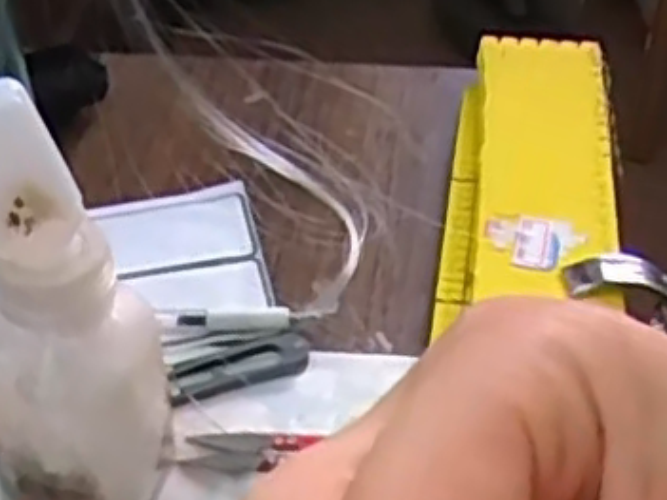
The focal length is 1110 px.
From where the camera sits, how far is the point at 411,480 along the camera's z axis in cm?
13.6

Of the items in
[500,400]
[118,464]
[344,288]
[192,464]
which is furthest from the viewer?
[344,288]

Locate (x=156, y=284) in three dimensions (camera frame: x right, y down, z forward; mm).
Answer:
(-83, 16, 521)

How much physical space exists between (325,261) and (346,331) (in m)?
0.043

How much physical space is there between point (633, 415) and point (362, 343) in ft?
1.159

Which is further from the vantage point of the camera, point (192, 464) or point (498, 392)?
point (192, 464)

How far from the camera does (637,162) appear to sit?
173.4 centimetres

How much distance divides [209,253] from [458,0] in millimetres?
1210

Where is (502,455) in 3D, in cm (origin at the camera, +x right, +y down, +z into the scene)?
(2.1, 2.6, 14.0)

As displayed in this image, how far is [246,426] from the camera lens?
0.465 metres

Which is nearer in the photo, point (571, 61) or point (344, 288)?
point (344, 288)

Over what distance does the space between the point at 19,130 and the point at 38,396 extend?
0.096 metres

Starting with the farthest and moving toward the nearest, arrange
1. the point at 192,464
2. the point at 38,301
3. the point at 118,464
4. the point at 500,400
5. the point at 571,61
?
the point at 571,61 > the point at 192,464 > the point at 118,464 > the point at 38,301 > the point at 500,400

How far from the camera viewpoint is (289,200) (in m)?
0.582

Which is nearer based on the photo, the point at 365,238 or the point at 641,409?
the point at 641,409

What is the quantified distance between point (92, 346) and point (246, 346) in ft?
0.408

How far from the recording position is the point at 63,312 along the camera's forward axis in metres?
0.363

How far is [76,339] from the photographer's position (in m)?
0.372

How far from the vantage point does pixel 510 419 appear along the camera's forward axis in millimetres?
142

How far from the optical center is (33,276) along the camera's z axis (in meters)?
0.354

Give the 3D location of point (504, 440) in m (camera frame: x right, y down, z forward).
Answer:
(0.021, 0.024, 0.141)

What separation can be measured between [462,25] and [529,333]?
5.274ft

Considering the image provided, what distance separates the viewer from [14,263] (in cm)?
35.2
